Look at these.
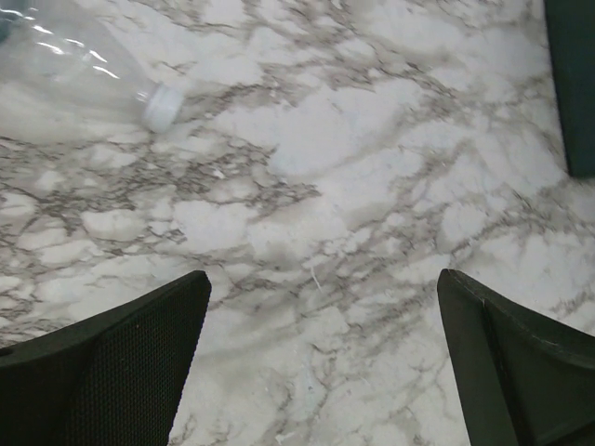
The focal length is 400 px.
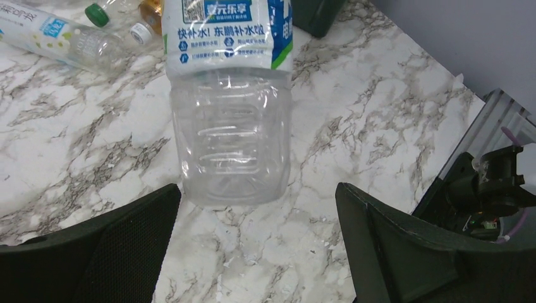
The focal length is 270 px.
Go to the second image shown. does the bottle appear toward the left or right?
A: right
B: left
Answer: B
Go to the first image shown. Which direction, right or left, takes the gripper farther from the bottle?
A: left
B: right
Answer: B
